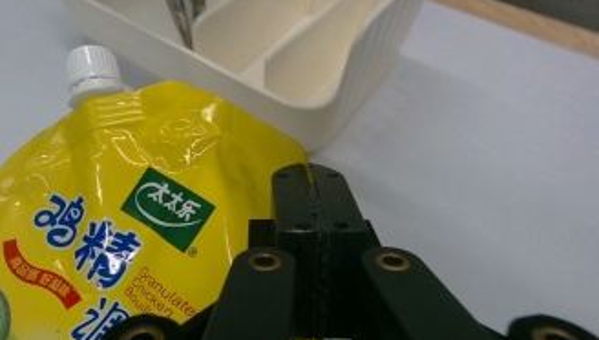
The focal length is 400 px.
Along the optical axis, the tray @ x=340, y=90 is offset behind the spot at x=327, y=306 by 109 millimeters.
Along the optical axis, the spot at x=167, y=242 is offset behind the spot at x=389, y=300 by 56 millimeters.
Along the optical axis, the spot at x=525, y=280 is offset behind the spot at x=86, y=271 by 93 millimeters.
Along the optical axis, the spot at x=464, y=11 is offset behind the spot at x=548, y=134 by 110 millimeters.
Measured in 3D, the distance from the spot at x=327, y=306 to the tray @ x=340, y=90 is 128 millimeters.
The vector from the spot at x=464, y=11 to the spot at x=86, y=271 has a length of 378 millimeters.
